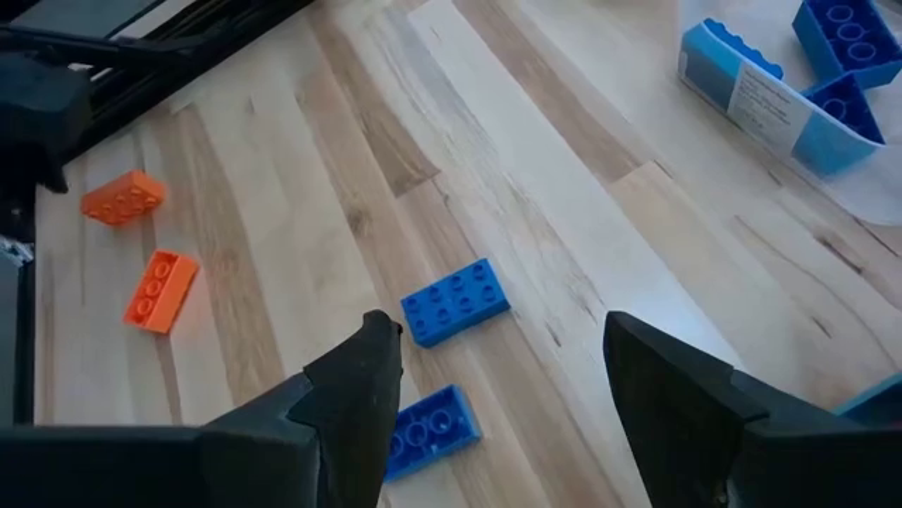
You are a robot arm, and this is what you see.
Query: If the orange brick seen at 158,298 were in the middle of the frame, which direction, left or right, would the camera turn to put the blue block seen at 461,301 there instead?
Result: Right
Query: Starting at the blue block seen at 461,301 and applying the offset to the orange brick seen at 158,298 twice, on which side of the orange brick seen at 158,298 do you land, right or left?
Result: Left
